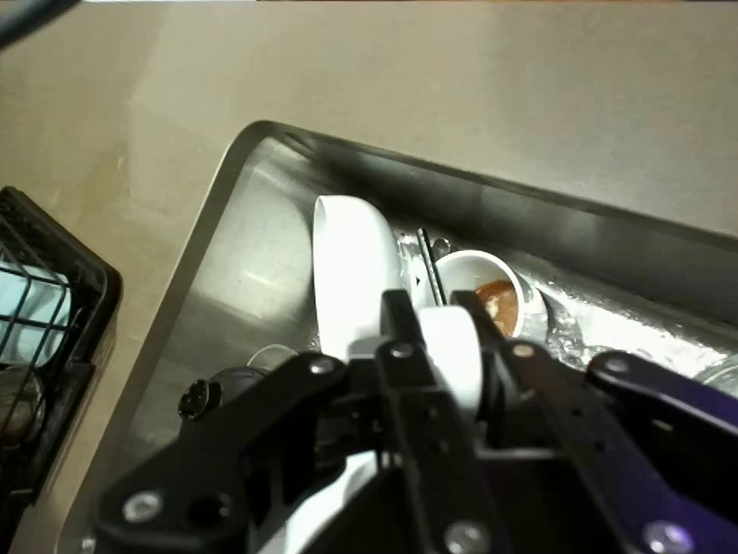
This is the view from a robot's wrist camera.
How far does the camera sit from the sink at (237, 246) in meters? Round it. Answer in a sentence.
Answer: It's 0.47 m away.
What distance separates pixel (526, 449) from the camera in meters? Round it. Tell me briefly.
Answer: 0.11 m.
Is the tilted white bowl at (351, 269) nearer the camera than the dish rack at (68, 238), or is it the reverse? Tell me briefly.
Answer: The tilted white bowl, it seems.
From where this photo was taken, how far away is pixel (337, 241) in meters? Round it. Answer in a sentence.
Answer: The depth is 0.42 m.
